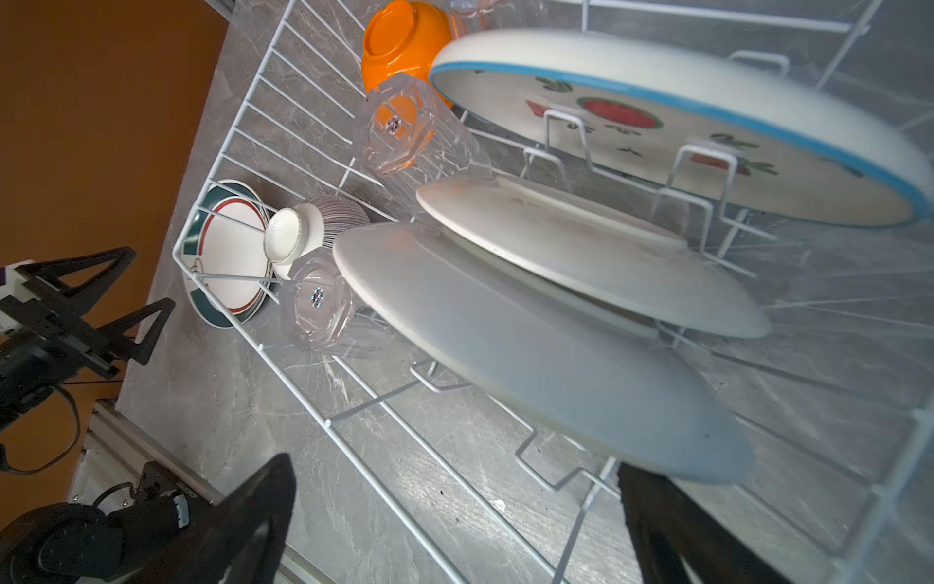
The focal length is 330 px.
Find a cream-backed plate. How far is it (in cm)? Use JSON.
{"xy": [595, 380], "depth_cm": 8.8}
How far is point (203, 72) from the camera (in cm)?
61.2
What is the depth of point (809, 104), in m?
0.074
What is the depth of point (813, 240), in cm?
20.5
